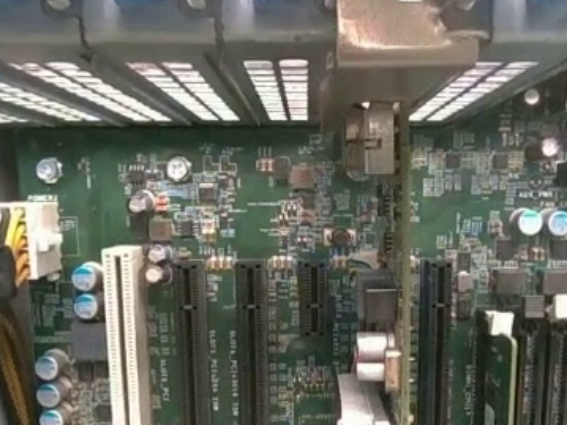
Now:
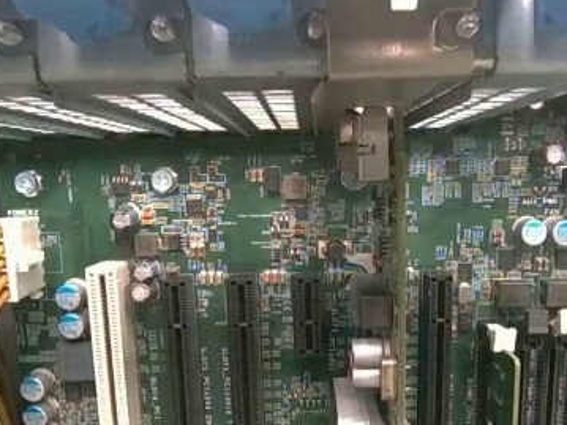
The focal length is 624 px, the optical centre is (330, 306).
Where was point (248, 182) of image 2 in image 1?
[258, 172]
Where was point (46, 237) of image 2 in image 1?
[64, 222]
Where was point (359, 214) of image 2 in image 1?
[363, 203]
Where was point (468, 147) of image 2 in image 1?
[467, 142]
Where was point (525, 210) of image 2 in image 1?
[521, 203]
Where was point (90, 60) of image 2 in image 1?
[130, 24]
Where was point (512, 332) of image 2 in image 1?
[509, 316]
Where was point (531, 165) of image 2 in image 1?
[527, 159]
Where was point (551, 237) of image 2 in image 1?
[547, 228]
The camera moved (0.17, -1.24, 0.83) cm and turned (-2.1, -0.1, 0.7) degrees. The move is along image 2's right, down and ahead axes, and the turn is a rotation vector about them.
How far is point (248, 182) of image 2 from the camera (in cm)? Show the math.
In image 1: (258, 172)
Lens distortion: small
With the camera's turn undone = (258, 172) rotated by (2.1, 0.1, -0.7) degrees = (257, 149)
Disparity in y = 149 - 182 = -33 px
Pixels from centre = 149 - 306 = -157 px
Depth = (focal length * move down - pixels from centre * move ahead) / disparity = (624 * (-1.24) - (-157) * 0.83) / (-33) = (-773.76 - (-130.31)) / (-33) = -643.45 / (-33) = 19.5 cm
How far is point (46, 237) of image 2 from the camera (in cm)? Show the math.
In image 1: (64, 222)
Lens distortion: small
With the camera's turn undone = (64, 222) rotated by (2.1, 0.1, -0.7) degrees = (63, 202)
Disparity in y = 202 - 237 = -35 px
Pixels from centre = 202 - 306 = -104 px
Depth = (focal length * move down - pixels from centre * move ahead) / disparity = (624 * (-1.24) - (-104) * 0.83) / (-35) = (-773.76 - (-86.32)) / (-35) = -687.44 / (-35) = 19.6 cm
